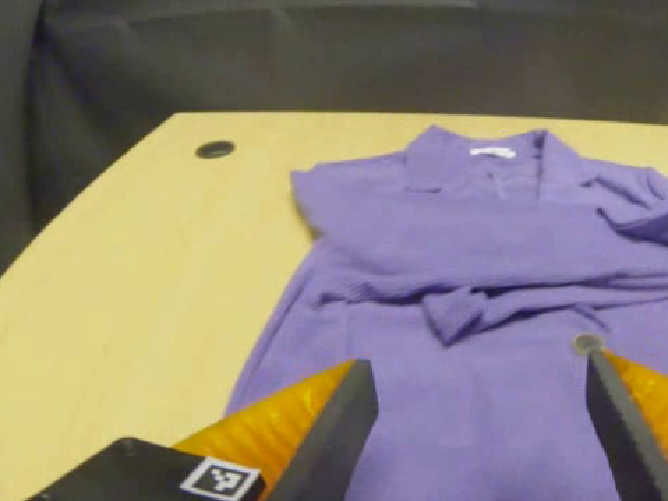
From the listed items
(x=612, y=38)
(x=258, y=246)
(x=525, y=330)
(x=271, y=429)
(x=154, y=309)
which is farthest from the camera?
(x=612, y=38)

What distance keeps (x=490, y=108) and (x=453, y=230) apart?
1.363 ft

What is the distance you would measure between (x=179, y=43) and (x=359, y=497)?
87.5 cm

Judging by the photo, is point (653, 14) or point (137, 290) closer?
point (137, 290)

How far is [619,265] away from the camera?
323mm

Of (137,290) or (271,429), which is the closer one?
(271,429)

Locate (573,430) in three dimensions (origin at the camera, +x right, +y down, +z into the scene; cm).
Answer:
(13.8, 13.9, 23.6)

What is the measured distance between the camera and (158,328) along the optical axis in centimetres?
36.9

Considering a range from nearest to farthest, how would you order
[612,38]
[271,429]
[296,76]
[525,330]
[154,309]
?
[271,429] < [525,330] < [154,309] < [612,38] < [296,76]

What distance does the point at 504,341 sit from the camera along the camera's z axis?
30.9 cm

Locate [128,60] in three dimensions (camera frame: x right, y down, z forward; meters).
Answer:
(-0.485, -0.419, 0.826)

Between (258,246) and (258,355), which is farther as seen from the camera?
(258,246)

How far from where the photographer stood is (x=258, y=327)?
14.27 inches

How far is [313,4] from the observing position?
2.153ft

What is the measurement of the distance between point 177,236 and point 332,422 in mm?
405

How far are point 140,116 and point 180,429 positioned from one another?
84.3 cm

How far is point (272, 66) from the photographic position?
0.750 m

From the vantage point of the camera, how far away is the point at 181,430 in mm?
283

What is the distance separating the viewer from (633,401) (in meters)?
0.100

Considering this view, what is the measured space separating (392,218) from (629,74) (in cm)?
53.4

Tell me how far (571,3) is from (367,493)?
752 mm

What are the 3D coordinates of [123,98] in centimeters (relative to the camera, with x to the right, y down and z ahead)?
(-51.1, -34.8, 89.3)

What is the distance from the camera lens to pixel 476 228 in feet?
1.315
